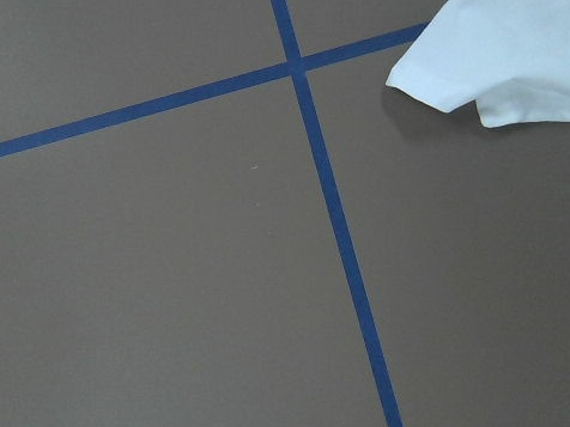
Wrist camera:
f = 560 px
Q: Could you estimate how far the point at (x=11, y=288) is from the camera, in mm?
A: 383 mm
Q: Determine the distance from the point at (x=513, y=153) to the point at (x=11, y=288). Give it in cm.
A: 35.7 cm
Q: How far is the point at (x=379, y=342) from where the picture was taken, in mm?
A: 384 mm
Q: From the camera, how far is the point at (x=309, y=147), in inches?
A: 15.0 in
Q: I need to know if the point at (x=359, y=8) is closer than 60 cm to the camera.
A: yes
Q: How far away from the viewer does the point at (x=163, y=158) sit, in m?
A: 0.381 m
